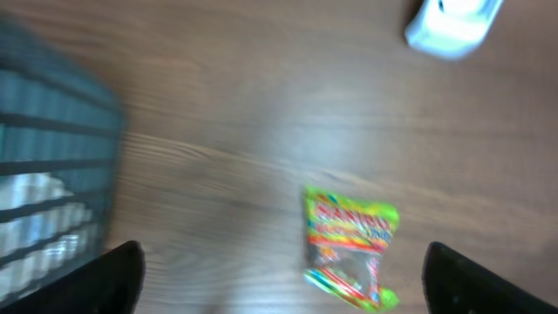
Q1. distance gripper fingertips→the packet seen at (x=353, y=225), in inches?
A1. I estimate 14.4 inches.

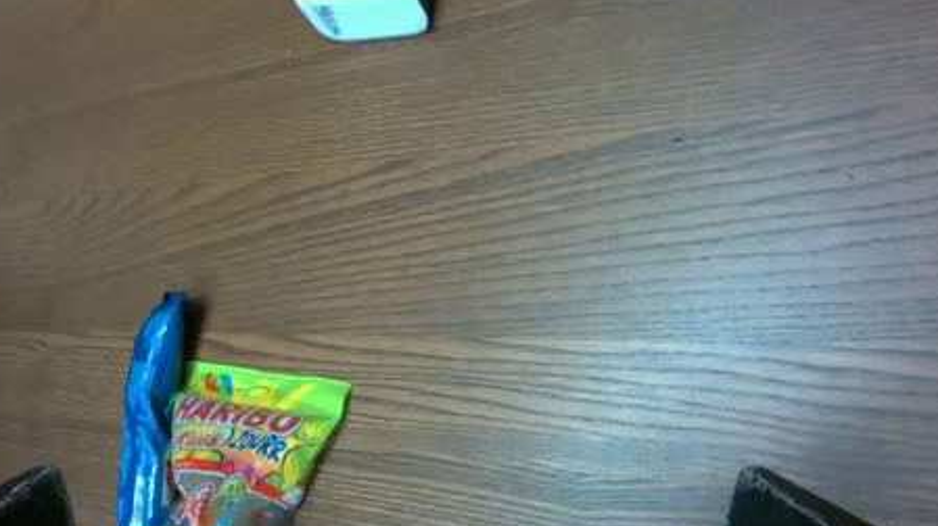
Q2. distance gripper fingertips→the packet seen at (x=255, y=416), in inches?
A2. I estimate 14.2 inches.

